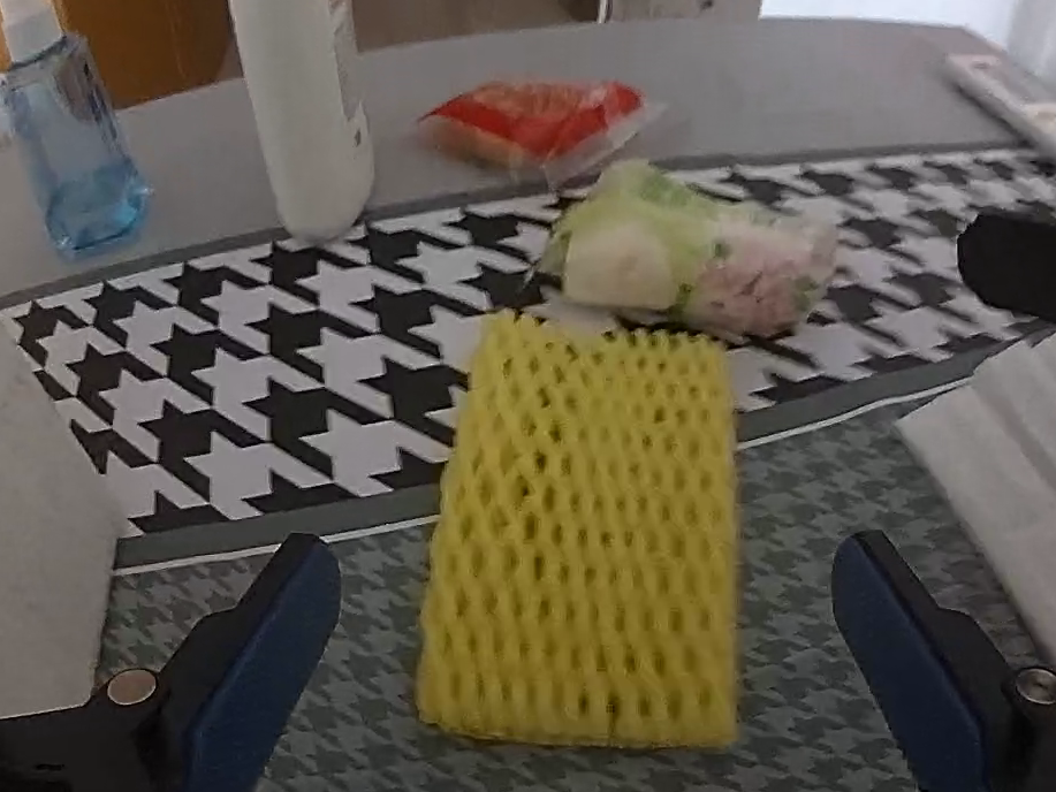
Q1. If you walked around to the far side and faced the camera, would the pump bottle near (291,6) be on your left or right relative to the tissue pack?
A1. right

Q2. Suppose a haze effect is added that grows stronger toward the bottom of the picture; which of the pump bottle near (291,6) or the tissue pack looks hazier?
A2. the tissue pack

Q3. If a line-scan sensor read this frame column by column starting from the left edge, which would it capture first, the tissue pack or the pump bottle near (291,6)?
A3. the pump bottle

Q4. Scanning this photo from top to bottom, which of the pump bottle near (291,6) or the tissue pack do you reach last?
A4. the tissue pack

